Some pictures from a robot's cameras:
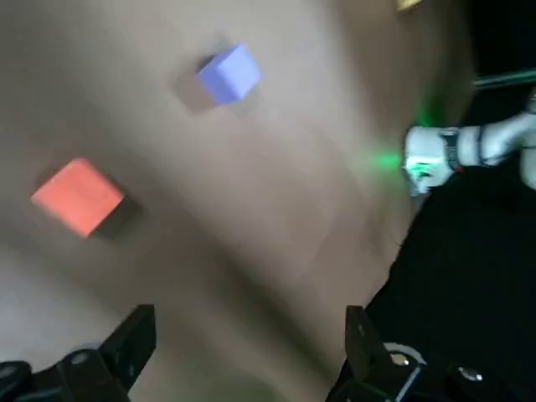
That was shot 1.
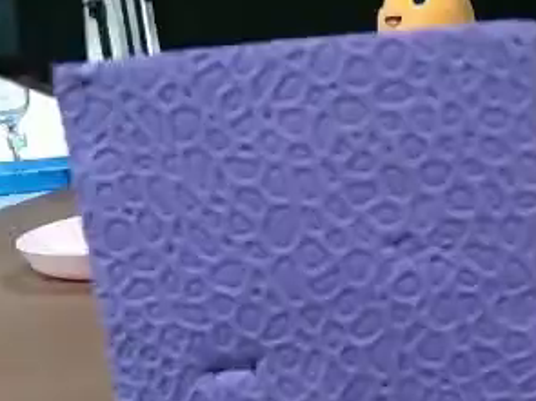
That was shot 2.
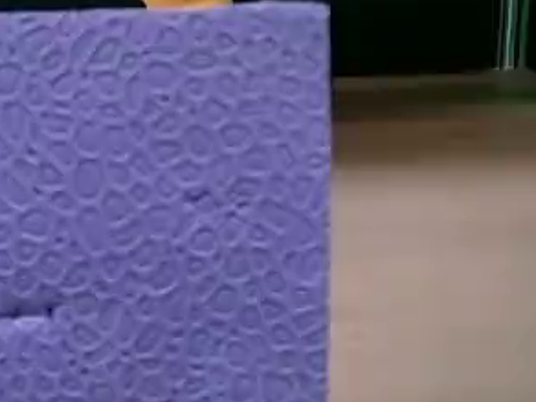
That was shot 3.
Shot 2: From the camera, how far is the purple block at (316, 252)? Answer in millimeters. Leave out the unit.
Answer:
94
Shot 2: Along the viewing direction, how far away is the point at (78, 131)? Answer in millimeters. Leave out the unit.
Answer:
99
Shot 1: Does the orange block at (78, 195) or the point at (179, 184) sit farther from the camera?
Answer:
point at (179, 184)
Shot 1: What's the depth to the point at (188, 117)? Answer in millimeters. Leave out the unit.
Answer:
501
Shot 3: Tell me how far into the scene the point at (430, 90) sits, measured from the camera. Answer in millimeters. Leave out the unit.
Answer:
1120
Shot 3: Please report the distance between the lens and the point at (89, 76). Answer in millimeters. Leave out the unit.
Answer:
89
